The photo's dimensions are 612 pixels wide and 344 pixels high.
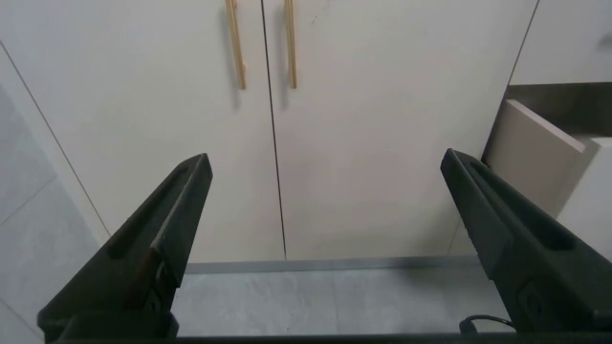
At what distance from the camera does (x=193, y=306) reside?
0.769 meters

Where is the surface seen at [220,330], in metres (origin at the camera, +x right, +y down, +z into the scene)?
(-0.198, 0.371, 0.728)

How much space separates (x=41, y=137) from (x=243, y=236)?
1.383 ft

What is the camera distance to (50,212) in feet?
1.897

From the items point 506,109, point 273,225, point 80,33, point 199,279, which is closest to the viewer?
point 80,33

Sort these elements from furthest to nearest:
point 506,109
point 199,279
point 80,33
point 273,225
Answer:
point 199,279 → point 273,225 → point 506,109 → point 80,33

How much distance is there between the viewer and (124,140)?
0.555 metres

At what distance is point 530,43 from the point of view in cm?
47.1

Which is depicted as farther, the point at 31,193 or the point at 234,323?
the point at 234,323

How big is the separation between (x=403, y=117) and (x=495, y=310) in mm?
571

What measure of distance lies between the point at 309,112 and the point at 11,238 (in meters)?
0.543

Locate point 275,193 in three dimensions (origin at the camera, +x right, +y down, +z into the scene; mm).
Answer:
(-57, 39, 630)

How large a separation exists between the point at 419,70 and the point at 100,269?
1.693ft

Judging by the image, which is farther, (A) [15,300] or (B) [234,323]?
(B) [234,323]

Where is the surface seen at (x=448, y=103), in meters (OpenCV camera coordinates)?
(0.247, -0.120, 0.526)

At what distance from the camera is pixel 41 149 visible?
21.99 inches

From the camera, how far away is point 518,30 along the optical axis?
460 millimetres

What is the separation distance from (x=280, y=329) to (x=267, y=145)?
0.448 m

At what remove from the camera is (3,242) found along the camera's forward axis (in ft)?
1.644

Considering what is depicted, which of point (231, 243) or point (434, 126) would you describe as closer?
point (434, 126)

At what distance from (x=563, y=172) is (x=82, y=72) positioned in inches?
29.08

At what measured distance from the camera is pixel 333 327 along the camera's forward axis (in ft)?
2.384

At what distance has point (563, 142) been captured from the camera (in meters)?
0.426
